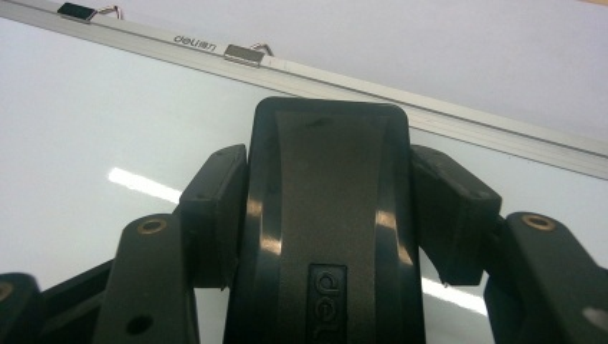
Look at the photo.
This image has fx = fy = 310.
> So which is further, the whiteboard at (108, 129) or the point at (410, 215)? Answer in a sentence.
Of the whiteboard at (108, 129) and the point at (410, 215), the more distant from the viewpoint is the whiteboard at (108, 129).
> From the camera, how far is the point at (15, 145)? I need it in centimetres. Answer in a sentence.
Judging by eye, the point at (15, 145) is 13.1 centimeters from the camera.
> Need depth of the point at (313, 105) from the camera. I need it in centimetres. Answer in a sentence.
The point at (313, 105) has a depth from the camera of 9.9 centimeters.
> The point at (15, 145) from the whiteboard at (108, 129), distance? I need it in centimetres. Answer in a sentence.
The distance separating the point at (15, 145) and the whiteboard at (108, 129) is roughly 3.8 centimeters.
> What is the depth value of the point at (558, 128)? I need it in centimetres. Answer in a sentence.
Judging by eye, the point at (558, 128) is 14.7 centimeters from the camera.
